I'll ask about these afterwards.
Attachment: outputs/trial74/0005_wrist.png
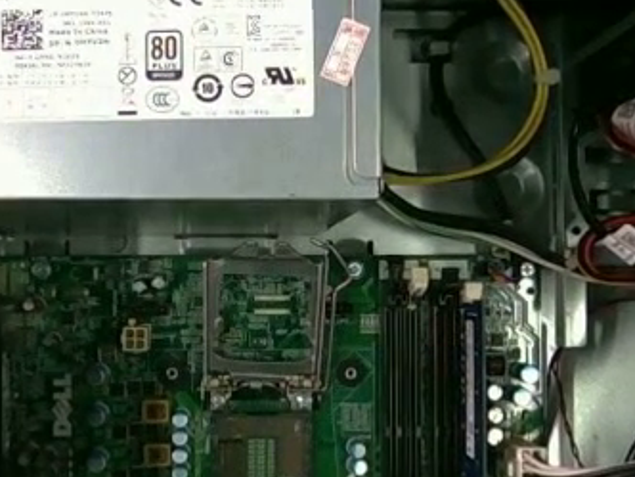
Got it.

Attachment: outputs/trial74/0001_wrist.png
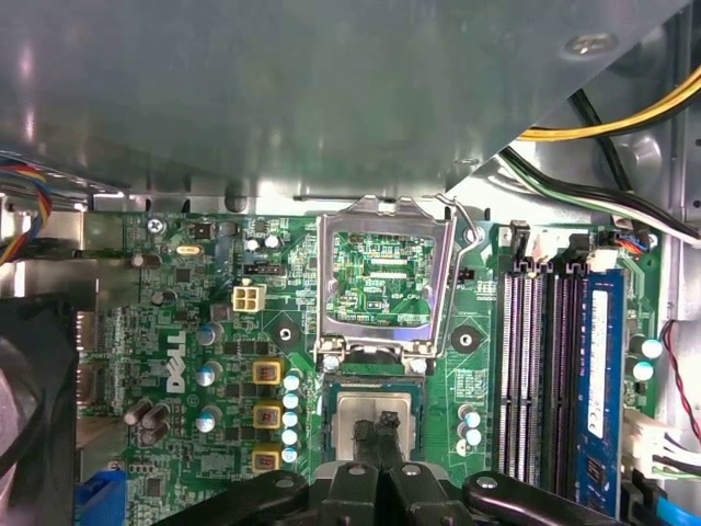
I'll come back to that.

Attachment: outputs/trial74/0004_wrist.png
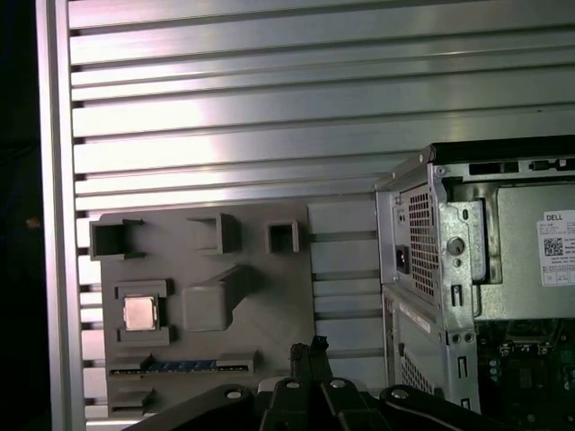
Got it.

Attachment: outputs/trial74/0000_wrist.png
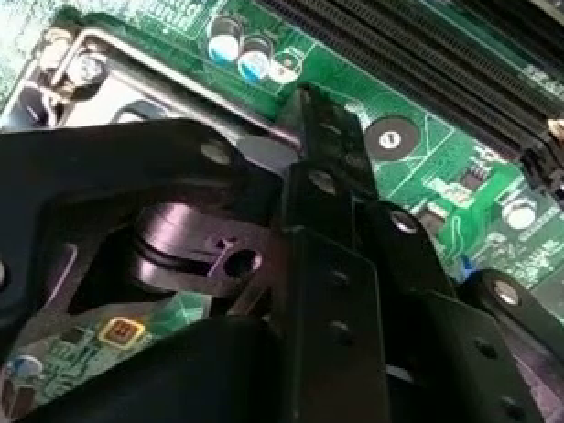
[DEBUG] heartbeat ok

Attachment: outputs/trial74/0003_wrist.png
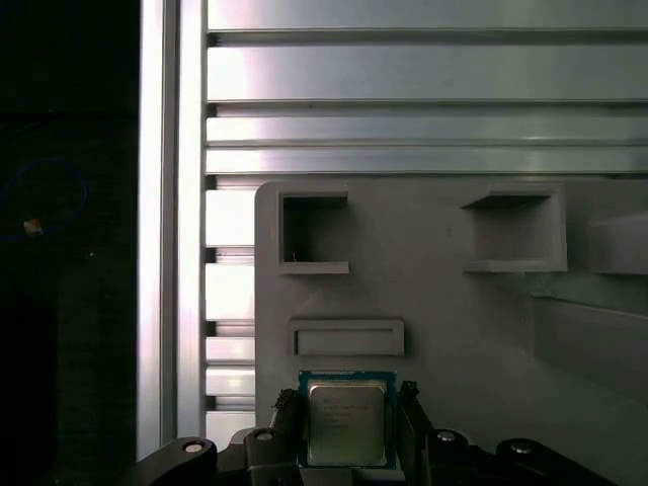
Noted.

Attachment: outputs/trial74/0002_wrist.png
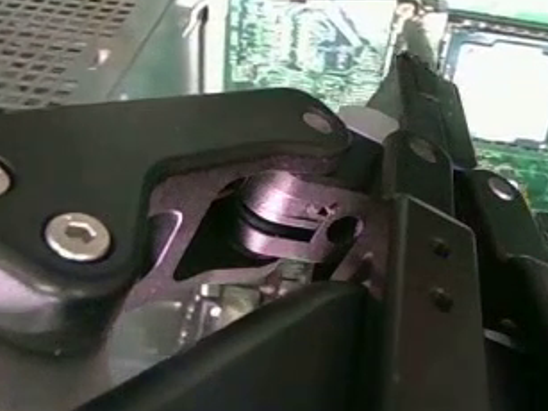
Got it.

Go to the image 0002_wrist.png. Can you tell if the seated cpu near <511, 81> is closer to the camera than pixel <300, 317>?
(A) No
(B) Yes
A

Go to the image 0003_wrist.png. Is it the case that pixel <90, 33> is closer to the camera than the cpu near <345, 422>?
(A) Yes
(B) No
B

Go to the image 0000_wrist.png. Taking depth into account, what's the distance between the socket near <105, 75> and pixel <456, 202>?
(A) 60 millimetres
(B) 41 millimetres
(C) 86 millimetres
C

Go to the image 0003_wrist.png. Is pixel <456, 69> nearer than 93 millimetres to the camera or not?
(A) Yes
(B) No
B

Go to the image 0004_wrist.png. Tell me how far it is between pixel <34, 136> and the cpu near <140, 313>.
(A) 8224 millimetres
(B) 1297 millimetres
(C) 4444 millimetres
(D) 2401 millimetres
B

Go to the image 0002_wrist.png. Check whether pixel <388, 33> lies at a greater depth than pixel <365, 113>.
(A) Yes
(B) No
A

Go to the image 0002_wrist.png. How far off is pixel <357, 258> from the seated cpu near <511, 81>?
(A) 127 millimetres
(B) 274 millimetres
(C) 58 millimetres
A

